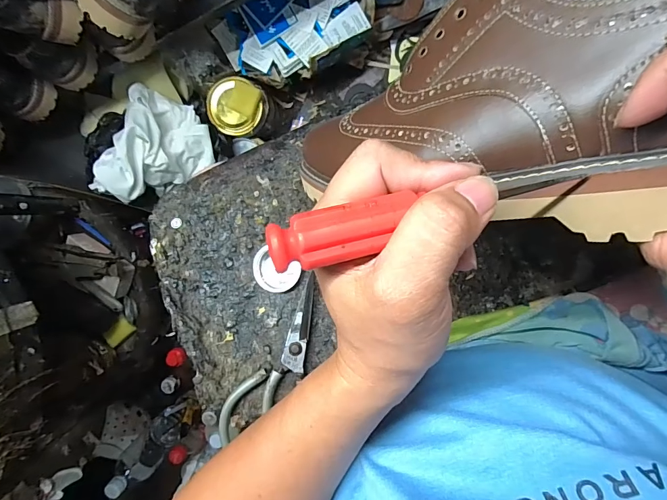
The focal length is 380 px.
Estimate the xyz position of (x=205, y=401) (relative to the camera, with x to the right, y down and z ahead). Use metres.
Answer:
(-0.122, 0.144, 0.357)

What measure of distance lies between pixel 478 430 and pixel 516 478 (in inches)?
1.06

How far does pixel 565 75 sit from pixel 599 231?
7.3 cm

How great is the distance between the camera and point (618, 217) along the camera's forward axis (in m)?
0.17

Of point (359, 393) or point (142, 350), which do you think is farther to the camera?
point (142, 350)

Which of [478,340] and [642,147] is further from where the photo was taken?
[478,340]

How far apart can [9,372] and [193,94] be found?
0.55 m

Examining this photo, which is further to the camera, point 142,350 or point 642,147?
point 142,350

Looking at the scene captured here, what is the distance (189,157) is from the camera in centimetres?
70.3

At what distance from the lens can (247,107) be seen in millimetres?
695

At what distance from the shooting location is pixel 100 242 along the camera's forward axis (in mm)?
605

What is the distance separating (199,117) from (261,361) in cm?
51.9

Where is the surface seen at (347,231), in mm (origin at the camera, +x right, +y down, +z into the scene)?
(5, -7, 145)

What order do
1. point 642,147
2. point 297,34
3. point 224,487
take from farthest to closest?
point 297,34 → point 224,487 → point 642,147

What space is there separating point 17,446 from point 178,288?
9.50 inches

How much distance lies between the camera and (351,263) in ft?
0.52

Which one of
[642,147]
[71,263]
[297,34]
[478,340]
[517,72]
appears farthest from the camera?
[297,34]

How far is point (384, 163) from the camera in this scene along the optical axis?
0.16 m

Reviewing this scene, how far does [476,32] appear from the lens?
0.668 ft

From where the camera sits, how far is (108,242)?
611 mm

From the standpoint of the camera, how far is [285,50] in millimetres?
683

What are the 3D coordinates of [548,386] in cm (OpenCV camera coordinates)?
(13.3, 8.5, 23.7)

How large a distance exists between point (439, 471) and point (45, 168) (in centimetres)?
85.1
